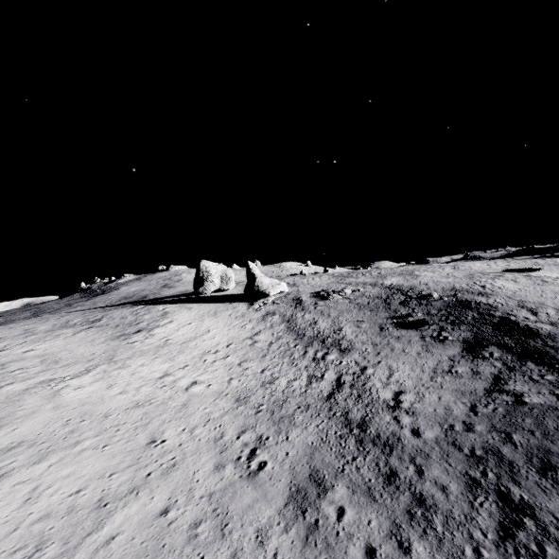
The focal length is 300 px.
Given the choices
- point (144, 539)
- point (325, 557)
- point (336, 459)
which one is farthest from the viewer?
point (336, 459)

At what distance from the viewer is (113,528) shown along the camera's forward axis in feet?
34.9

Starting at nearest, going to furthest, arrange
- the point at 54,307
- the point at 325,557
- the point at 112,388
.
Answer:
the point at 325,557, the point at 112,388, the point at 54,307

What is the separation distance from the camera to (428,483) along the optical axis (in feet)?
37.8

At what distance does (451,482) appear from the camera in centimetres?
1140

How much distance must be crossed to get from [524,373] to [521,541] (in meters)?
13.9

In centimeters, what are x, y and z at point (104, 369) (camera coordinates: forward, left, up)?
(2597, 1482, -772)

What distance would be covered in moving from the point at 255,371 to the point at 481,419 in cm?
1650

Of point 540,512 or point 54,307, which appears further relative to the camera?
point 54,307

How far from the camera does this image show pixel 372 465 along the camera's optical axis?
13098 millimetres

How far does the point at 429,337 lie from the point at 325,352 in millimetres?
9826

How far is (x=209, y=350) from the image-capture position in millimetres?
30643

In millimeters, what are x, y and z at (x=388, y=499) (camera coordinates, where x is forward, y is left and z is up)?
(10951, -4046, -8210)

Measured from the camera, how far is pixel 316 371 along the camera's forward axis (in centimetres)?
2510

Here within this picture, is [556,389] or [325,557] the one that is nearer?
[325,557]

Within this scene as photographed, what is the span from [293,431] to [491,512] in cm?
939

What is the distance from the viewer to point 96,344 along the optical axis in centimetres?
3167

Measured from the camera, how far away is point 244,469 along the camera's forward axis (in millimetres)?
13794

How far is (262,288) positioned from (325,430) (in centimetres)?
3162

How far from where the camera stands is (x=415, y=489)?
11.3 m

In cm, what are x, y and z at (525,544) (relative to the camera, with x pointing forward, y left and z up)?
(844, -715, -772)

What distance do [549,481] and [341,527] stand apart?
7788mm

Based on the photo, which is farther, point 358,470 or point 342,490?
point 358,470
